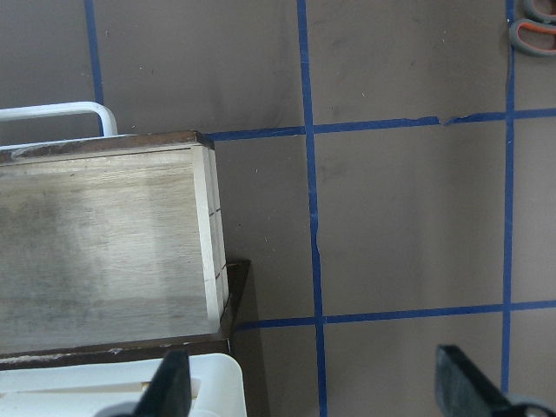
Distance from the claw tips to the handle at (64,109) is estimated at 285 millimetres.
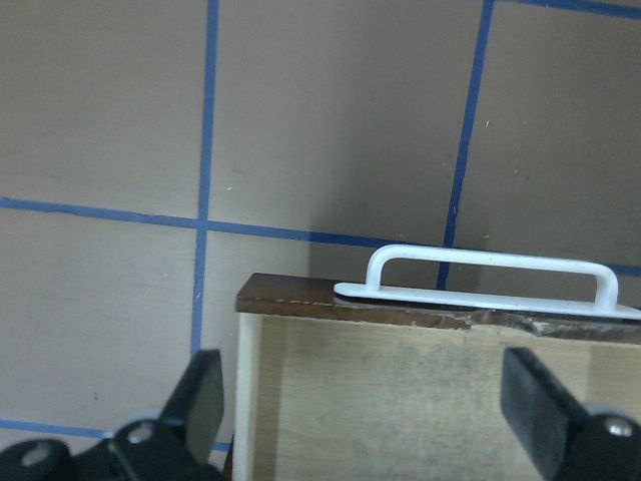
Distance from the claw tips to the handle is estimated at 227 millimetres.
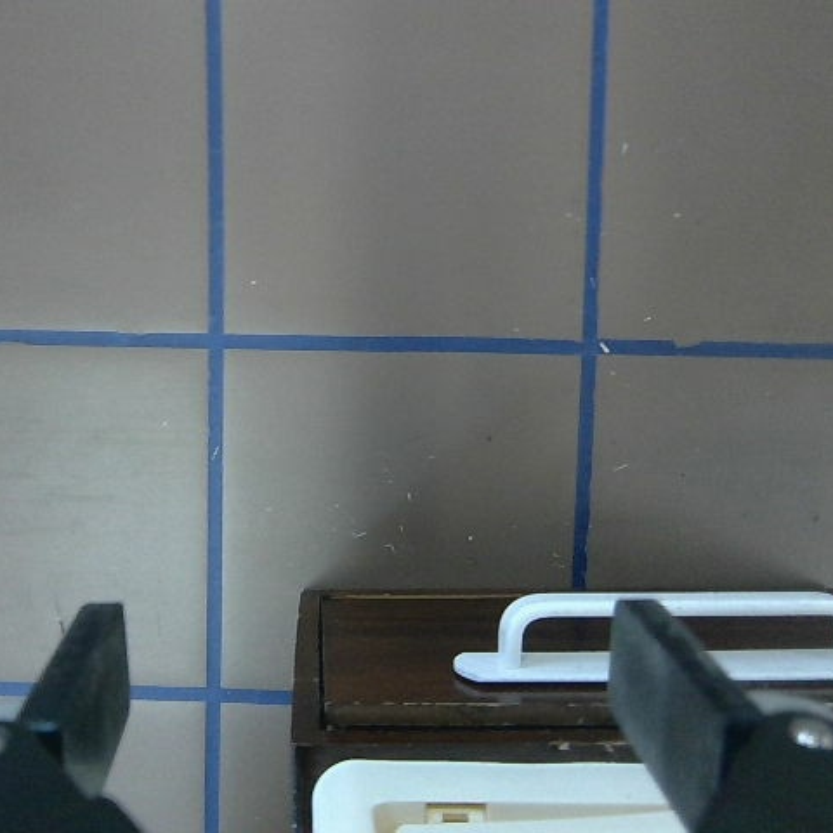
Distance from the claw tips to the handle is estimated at 322 millimetres.
